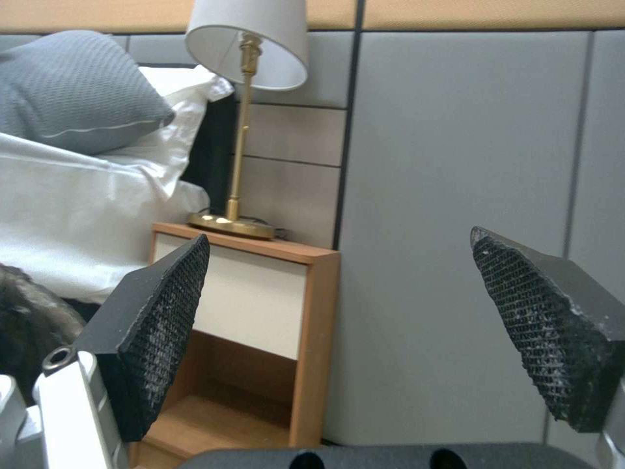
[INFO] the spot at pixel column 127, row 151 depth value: 687mm
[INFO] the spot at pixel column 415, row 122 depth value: 775mm
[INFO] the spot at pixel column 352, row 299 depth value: 865mm
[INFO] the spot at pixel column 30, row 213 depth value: 478mm
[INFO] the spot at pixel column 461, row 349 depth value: 776mm
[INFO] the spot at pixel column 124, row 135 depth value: 660mm
